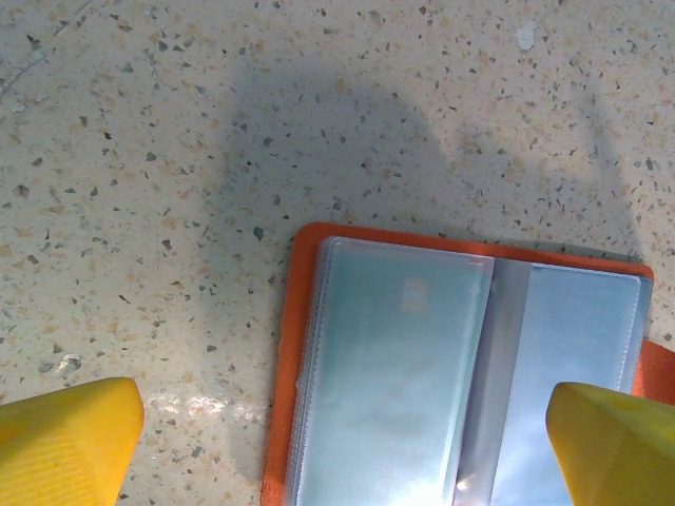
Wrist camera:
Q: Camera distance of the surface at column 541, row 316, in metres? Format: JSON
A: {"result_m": 0.143}
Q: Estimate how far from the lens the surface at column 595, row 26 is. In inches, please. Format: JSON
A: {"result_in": 5.9}
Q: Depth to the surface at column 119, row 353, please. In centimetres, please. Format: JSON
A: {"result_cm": 12.5}
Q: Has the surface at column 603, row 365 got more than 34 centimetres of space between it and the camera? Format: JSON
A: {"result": false}
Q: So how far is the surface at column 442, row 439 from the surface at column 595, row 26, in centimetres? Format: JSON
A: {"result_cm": 15.9}
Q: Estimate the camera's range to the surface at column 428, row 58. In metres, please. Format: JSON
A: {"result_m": 0.138}
